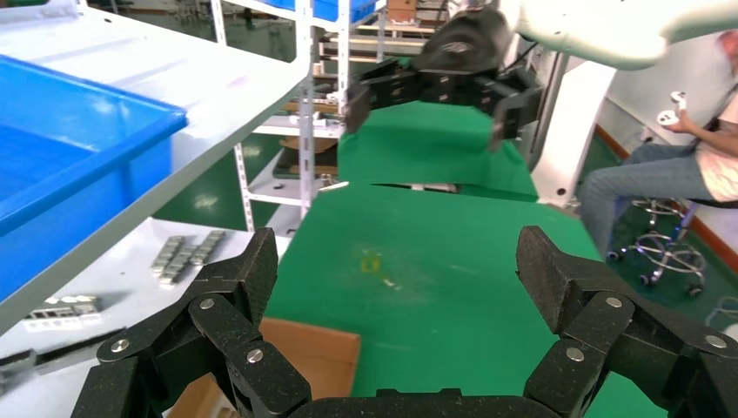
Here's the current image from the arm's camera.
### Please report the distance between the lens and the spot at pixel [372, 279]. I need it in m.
around 0.659 m

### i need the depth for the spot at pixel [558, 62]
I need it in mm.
around 1644 mm

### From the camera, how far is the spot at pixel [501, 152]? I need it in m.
around 1.364 m

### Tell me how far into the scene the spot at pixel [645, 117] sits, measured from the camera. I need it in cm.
around 297.8 cm

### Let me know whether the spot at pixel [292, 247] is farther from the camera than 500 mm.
yep

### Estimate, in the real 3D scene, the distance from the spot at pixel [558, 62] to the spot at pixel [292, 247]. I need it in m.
around 1.524 m

